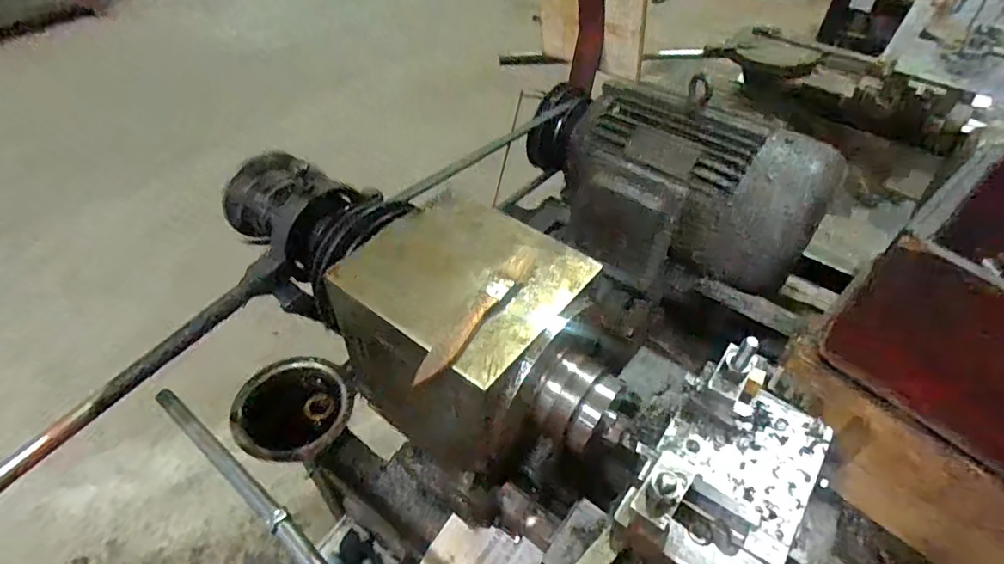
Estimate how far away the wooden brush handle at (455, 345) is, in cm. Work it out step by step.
Endpoints: (495, 297), (413, 386)
Actual span ≈ 8.6 cm
Span in pixels = √((495 - 413)² + (386 - 297)²) = 121 px
Focal length ≈ 530 px
Depth = focal length × actual span / span in pixels = 530 × 8.6 / 121 = 37.7 cm
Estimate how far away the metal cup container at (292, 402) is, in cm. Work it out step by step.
Endpoints: (230, 409), (352, 409)
Actual span ≈ 14.4 cm
Span in pixels = 352 - 230 = 122 px
Depth = focal length × actual span / span in pixels = 530 × 14.4 / 122 = 62.6 cm
